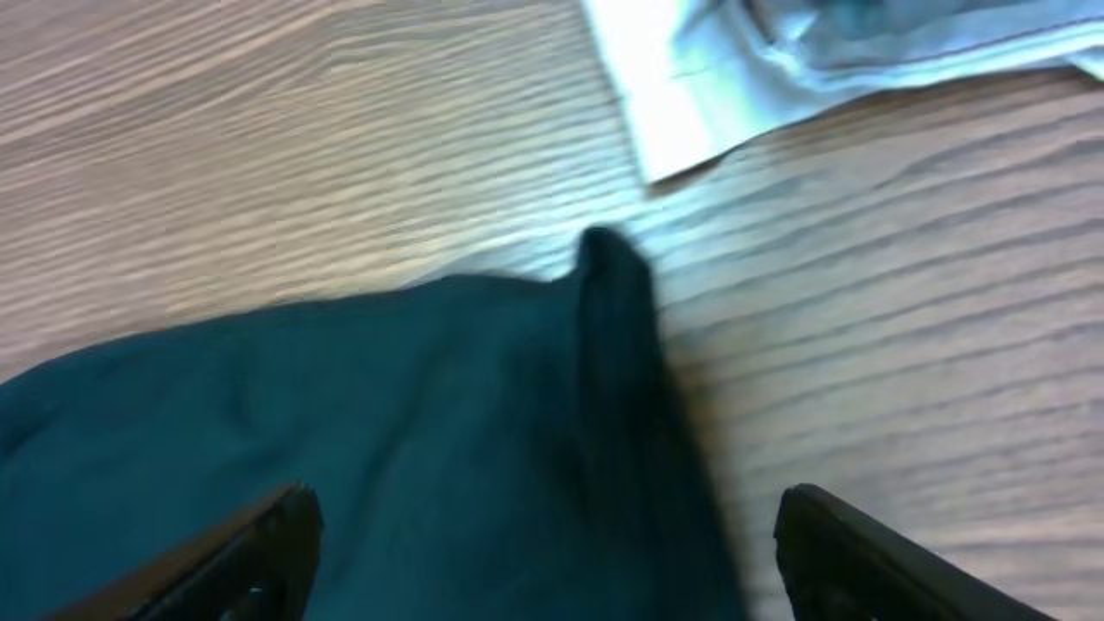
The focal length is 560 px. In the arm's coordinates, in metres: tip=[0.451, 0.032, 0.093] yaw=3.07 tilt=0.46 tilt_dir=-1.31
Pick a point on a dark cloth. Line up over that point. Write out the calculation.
Dark cloth: at (461, 399)
Going straight down, the gripper lands at: (591, 415)
Offset right in the picture: about -0.045 m
Offset up in the picture: about 0.004 m
Picture right, in the arm's axes = (cos(yaw), sin(yaw)) = (cos(3.07), sin(3.07)) = (-0.997, 0.072)
Picture up, in the arm's axes = (-sin(yaw), cos(yaw)) = (-0.072, -0.997)
Move = offset right * picture right + offset up * picture up = -0.045 * (-0.997, 0.072) + 0.004 * (-0.072, -0.997) = (0.045, -0.007) m
Goal = tip + move = (0.451, 0.032) + (0.045, -0.007) = (0.496, 0.025) m
Distance to move = sqrt(0.045^2 + (-0.007)^2) = 0.046 m
Lined up before the move (within 0.02 m)? 0.046 >= 0.02, so no
